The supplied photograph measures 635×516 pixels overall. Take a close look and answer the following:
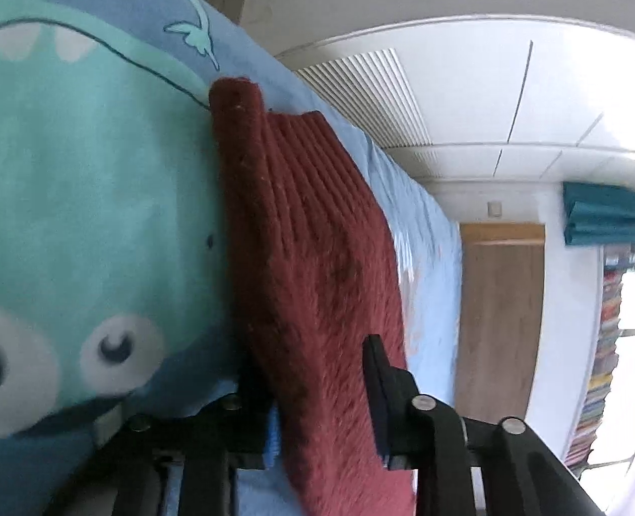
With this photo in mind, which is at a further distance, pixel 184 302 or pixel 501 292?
pixel 501 292

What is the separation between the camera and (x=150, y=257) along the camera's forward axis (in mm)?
90

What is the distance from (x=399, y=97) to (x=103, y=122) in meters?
0.762

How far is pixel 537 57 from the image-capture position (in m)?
0.407

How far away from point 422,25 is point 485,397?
1.879 meters

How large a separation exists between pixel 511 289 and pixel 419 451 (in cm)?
180.6

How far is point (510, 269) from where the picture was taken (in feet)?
4.988

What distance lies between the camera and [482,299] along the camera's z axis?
5.199 feet

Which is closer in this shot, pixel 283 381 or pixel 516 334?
pixel 283 381

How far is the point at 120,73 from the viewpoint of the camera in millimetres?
76

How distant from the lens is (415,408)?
0.074 metres

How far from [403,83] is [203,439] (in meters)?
0.750

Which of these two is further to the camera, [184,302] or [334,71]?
[334,71]

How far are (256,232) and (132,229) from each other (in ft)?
0.138

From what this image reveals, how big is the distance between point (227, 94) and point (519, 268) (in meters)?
1.821

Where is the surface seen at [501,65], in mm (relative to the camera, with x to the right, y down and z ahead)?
(381, -404, 477)

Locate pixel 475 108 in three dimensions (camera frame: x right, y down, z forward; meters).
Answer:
(0.428, -0.409, 0.700)

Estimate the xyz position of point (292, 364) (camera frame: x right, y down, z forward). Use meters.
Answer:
(-0.009, 0.036, 0.101)

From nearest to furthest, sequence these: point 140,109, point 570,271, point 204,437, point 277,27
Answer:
point 204,437, point 140,109, point 277,27, point 570,271

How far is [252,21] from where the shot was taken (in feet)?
1.829

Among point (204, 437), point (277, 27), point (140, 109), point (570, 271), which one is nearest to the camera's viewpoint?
point (204, 437)

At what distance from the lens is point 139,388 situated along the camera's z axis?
8.3 centimetres

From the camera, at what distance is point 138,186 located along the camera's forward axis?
8.6cm
